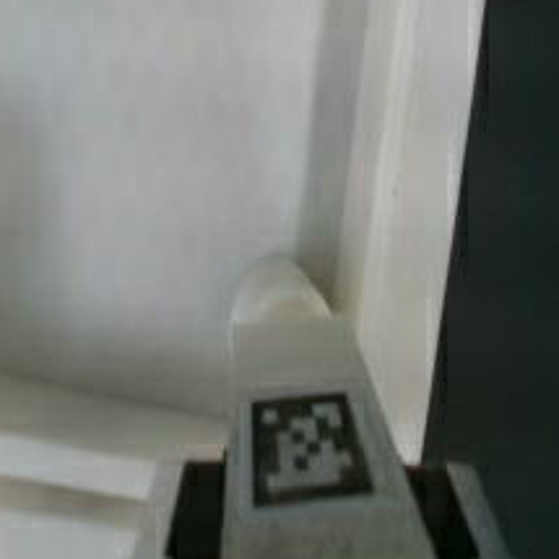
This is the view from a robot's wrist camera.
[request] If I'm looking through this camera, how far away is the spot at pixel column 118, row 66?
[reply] Estimated at 12.9 centimetres.
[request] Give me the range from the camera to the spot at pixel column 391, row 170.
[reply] 11.8 centimetres from the camera.
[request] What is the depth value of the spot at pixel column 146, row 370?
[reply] That's 13.9 centimetres.
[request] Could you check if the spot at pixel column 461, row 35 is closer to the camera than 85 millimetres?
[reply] no
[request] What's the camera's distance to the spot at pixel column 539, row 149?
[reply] Maybe 15.6 centimetres.
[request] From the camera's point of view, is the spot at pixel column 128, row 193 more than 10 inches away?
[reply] no
